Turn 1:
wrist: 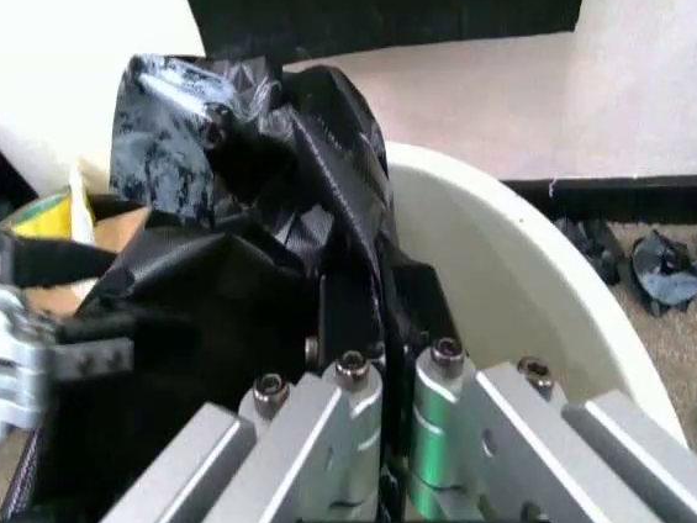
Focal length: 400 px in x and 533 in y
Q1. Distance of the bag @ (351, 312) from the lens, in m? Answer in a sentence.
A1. Relative to the camera, the bag @ (351, 312) sits at a depth of 0.107 meters.

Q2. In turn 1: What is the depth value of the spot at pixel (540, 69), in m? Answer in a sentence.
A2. The distance from the camera to the spot at pixel (540, 69) is 0.359 meters.

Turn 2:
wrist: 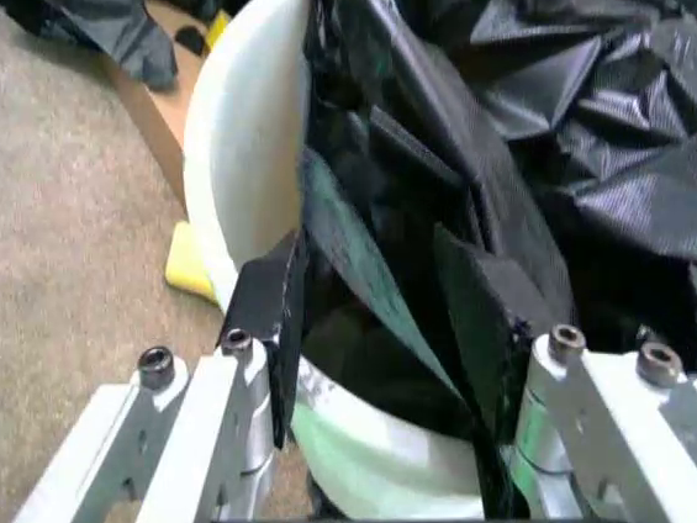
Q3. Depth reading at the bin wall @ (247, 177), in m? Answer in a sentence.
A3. Seen from the camera, the bin wall @ (247, 177) lies at a depth of 0.232 meters.

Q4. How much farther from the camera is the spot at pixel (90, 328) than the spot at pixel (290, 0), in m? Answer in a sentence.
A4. The spot at pixel (90, 328) is farther from the camera than the spot at pixel (290, 0) by 0.191 meters.

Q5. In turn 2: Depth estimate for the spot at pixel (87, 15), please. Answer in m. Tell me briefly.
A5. The spot at pixel (87, 15) sits 0.495 meters from the camera.

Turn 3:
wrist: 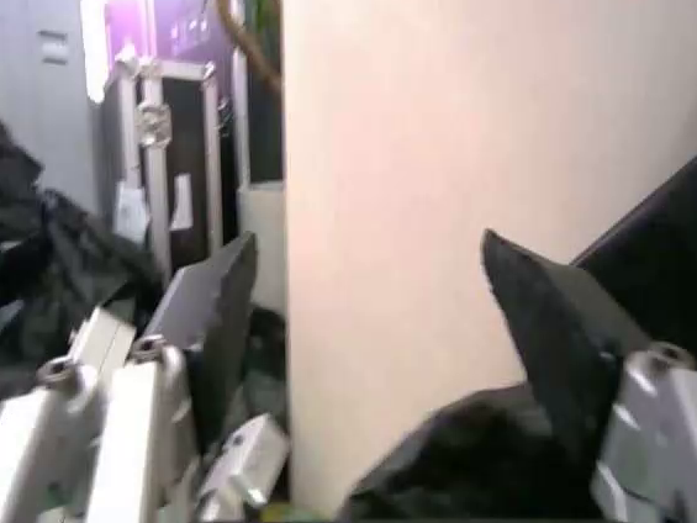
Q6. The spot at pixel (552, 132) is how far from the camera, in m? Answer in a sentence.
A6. The spot at pixel (552, 132) appears at a camera distance of 0.400 meters.

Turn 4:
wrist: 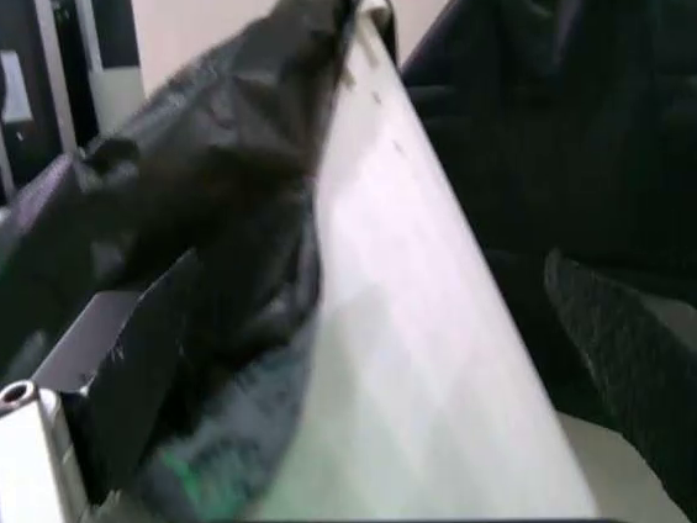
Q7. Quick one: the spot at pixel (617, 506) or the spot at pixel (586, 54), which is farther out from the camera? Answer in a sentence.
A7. Of the two, the spot at pixel (586, 54) and the spot at pixel (617, 506), the farther is the spot at pixel (617, 506).

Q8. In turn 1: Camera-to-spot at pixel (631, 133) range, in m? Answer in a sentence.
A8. The spot at pixel (631, 133) is at a depth of 0.385 meters.

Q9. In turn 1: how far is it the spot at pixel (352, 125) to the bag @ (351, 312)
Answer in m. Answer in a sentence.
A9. The vector from the spot at pixel (352, 125) to the bag @ (351, 312) has a length of 0.056 meters.

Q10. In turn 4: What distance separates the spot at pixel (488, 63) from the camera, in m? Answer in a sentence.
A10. The camera depth at the spot at pixel (488, 63) is 0.373 meters.

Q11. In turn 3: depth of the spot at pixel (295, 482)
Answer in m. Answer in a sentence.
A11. The camera depth at the spot at pixel (295, 482) is 0.753 meters.

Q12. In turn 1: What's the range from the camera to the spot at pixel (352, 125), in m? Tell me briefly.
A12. The spot at pixel (352, 125) sits 0.140 meters from the camera.

